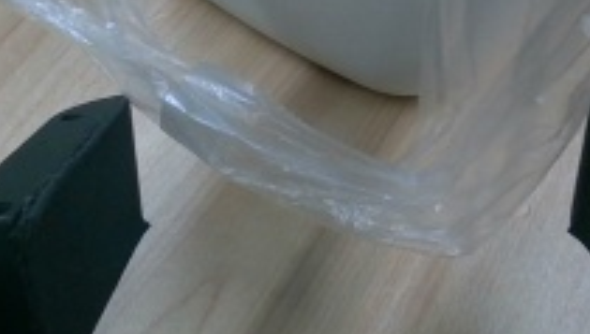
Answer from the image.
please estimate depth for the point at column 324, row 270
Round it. That's 14cm.
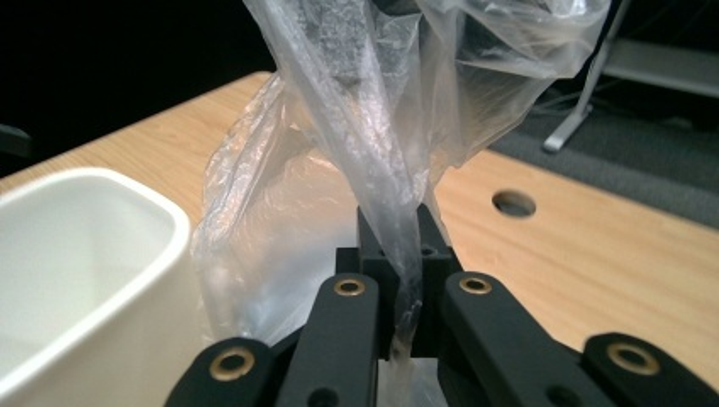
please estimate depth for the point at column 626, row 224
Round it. That's 40cm.
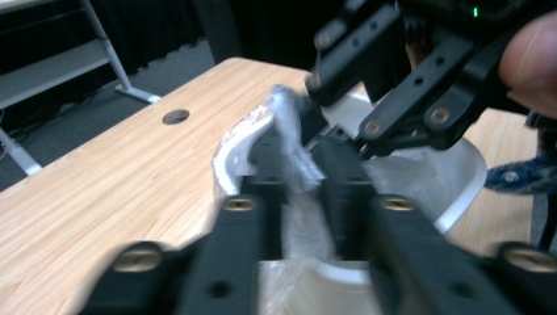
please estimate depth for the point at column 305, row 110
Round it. That's 12cm.
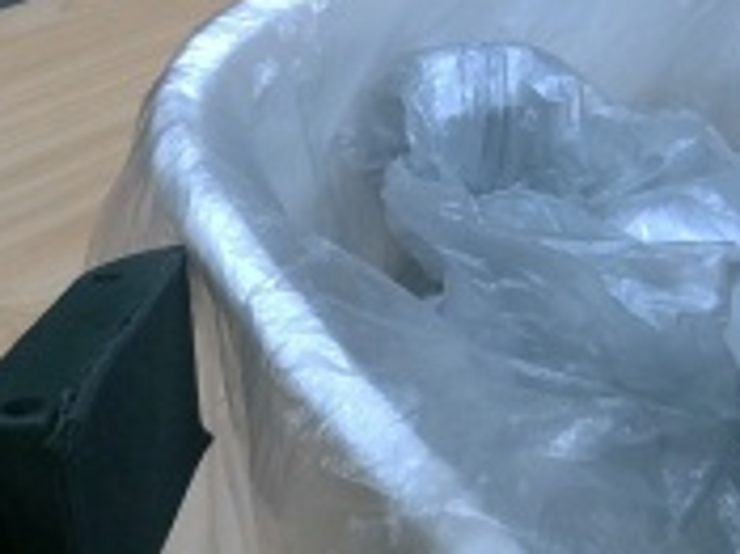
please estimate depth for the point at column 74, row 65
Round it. That's 38cm.
